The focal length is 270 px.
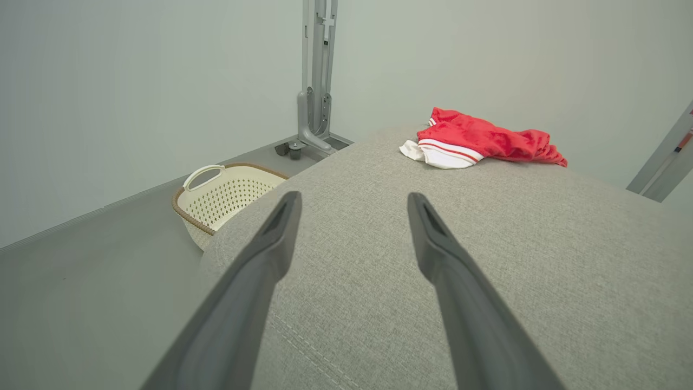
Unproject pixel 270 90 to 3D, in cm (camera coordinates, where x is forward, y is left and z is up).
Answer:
(87.5, 25.0, 31.6)

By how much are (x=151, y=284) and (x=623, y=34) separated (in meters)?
1.14

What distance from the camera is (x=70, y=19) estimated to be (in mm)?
453

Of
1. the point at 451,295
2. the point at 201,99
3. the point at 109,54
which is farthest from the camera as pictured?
the point at 201,99

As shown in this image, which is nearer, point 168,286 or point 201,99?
point 168,286

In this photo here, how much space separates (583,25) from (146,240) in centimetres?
113.6

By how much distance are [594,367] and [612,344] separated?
0.094ft

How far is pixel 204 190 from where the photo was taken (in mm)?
677

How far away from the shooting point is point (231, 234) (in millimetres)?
284

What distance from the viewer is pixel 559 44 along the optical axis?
61.1cm

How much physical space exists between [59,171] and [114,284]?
267 millimetres

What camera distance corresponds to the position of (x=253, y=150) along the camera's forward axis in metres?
0.93

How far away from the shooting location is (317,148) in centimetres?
103.0

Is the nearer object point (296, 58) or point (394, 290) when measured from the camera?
point (394, 290)

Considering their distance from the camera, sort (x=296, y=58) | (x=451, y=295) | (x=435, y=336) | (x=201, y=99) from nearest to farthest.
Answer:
(x=451, y=295) < (x=435, y=336) < (x=201, y=99) < (x=296, y=58)

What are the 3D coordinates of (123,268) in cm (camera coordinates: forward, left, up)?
(56.1, 48.7, -18.1)

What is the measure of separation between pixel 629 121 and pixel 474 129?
490mm

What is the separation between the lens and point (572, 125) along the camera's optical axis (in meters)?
0.66

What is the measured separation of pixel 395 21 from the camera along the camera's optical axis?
0.81 meters

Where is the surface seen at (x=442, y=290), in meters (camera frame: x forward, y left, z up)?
(0.074, -0.027, -0.029)

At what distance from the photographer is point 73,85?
49.8cm

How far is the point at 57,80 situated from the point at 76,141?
12.4 cm

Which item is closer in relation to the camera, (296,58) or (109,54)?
(109,54)
